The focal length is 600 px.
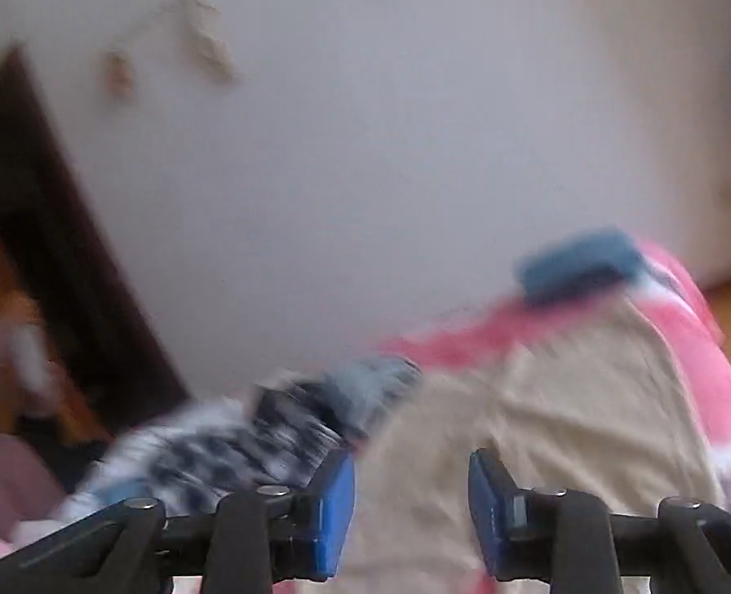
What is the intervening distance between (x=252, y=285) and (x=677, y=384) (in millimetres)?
1715

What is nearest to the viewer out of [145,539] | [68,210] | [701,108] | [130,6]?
[145,539]

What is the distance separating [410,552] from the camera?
1.971ft

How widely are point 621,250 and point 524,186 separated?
893 millimetres

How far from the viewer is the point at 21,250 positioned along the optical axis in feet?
8.10

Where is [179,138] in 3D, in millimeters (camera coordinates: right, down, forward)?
(-657, -557, 2021)

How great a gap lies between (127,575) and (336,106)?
1897 mm

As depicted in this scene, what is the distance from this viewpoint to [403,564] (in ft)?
1.93

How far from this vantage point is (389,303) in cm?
203.4

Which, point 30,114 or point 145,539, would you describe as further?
point 30,114

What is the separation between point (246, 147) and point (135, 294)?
0.77 m

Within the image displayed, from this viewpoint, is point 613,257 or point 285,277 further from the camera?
point 285,277

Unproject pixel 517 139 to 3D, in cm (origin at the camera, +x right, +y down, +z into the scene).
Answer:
(45.3, -47.8, 176.0)

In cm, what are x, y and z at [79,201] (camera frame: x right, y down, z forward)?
(-114.2, -38.9, 222.1)

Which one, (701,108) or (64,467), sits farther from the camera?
(701,108)

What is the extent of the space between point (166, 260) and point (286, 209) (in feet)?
1.77

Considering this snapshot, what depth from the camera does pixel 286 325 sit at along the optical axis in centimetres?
215.5

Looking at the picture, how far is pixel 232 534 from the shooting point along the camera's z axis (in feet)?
0.27

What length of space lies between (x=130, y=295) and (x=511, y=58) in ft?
5.40

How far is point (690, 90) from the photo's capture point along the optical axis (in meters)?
1.57

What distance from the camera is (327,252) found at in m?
2.02

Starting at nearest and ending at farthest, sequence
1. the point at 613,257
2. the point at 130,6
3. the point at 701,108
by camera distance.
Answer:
the point at 613,257
the point at 701,108
the point at 130,6

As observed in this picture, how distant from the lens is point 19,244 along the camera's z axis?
2459 mm
